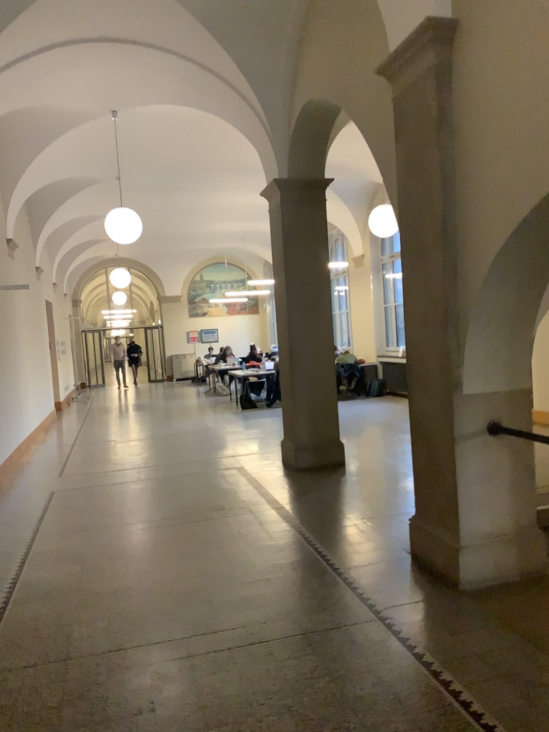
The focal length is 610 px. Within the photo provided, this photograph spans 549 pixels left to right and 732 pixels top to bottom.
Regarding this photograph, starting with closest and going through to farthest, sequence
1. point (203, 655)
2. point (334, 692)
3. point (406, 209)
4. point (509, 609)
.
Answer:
point (334, 692) < point (203, 655) < point (509, 609) < point (406, 209)

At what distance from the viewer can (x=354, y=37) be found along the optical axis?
4629mm

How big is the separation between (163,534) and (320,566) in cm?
143

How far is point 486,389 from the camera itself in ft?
11.9

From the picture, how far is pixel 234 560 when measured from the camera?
4234 mm

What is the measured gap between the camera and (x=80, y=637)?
10.7 ft

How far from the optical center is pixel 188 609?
3514 millimetres

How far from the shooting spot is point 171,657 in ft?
9.84

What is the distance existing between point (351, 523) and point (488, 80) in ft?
10.7

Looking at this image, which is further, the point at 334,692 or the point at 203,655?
the point at 203,655

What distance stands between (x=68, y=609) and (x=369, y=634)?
1.77 meters

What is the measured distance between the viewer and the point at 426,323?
3857 mm

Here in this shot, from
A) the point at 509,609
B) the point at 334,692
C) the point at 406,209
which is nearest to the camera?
the point at 334,692

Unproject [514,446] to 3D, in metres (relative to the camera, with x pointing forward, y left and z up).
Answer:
(3.71, -1.47, -0.54)

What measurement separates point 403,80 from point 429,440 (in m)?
2.25

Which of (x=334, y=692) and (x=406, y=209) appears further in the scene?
(x=406, y=209)

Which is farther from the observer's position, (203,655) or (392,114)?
(392,114)

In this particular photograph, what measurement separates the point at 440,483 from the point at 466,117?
2142mm

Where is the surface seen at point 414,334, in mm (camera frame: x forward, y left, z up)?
(4047, -942, 156)

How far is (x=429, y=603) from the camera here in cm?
342

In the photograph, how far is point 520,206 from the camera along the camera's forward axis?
301 cm

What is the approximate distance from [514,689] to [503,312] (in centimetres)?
193

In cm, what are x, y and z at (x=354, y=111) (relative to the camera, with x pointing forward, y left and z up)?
(475, -64, 193)
